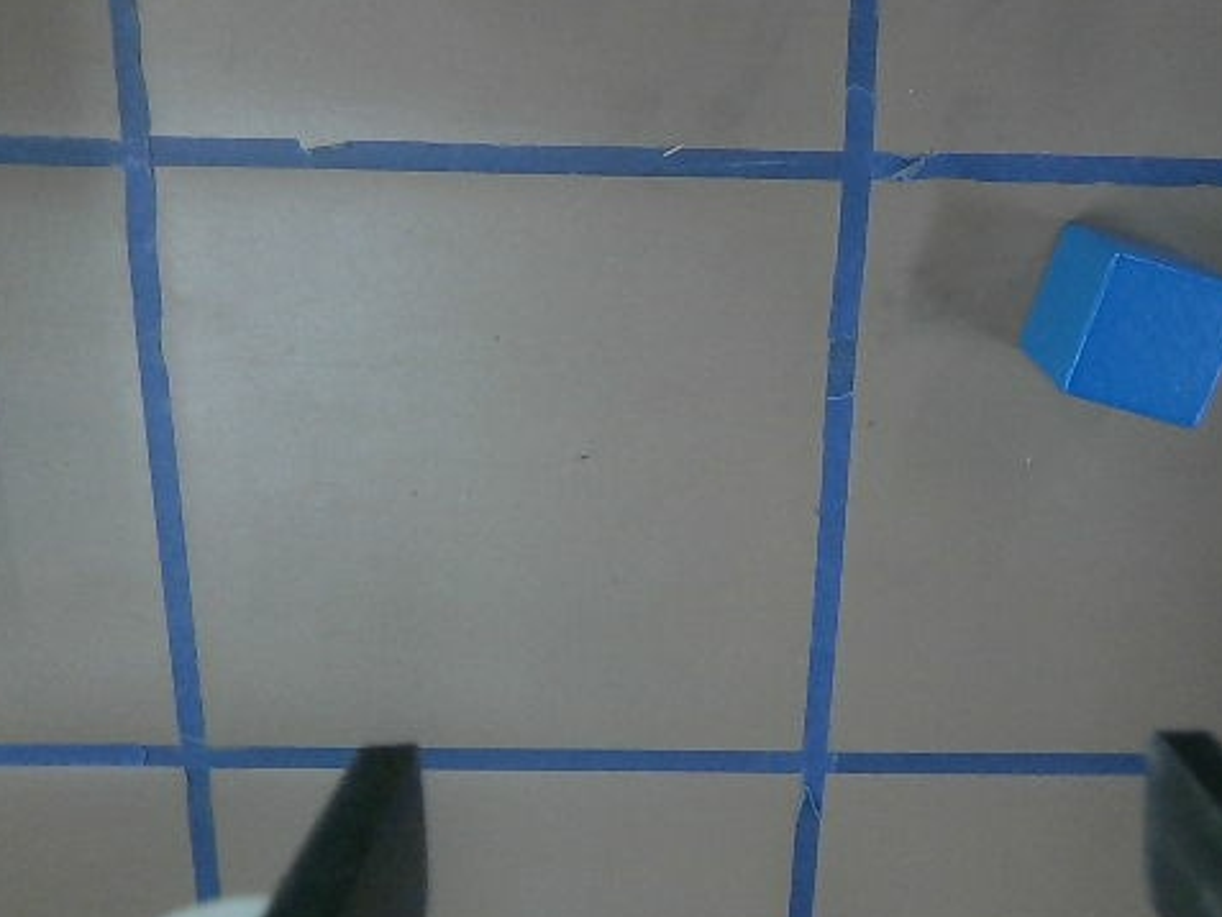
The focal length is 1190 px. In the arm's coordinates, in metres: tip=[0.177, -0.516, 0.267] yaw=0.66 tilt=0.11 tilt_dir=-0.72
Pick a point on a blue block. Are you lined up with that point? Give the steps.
Blue block: at (1131, 329)
Spot straight below the gripper: (707, 334)
Error right in the image ~ 0.131 m
Error up in the image ~ 0.009 m
Image right, in the arm's axes = (cos(yaw), sin(yaw)) = (cos(0.66), sin(0.66)) = (0.790, 0.613)
Image up, in the arm's axes = (-sin(yaw), cos(yaw)) = (-0.613, 0.790)
Move = error right * image right + error up * image up = 0.131 * (0.790, 0.613) + 0.009 * (-0.613, 0.790) = (0.098, 0.087) m
New position = tip + move = (0.177, -0.516) + (0.098, 0.087) = (0.275, -0.429) m
Length of the move = sqrt(0.098**2 + 0.087**2) = 0.131 m
Lined up (within 0.02 m)? 0.131 >= 0.02, so no
